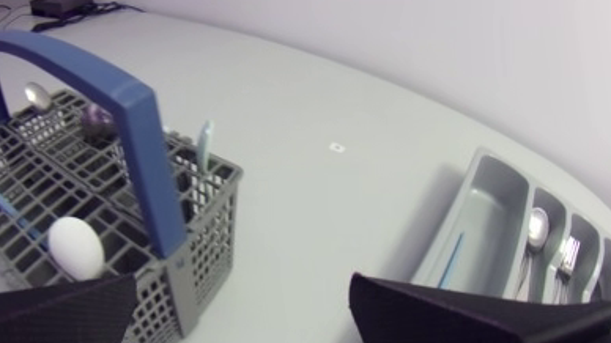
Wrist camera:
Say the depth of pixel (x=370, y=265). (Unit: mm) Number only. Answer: 335
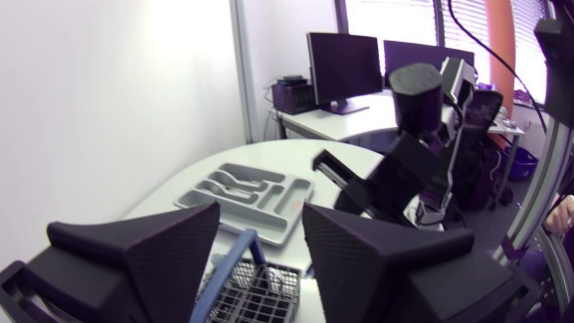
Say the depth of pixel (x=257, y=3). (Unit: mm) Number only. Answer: 1565
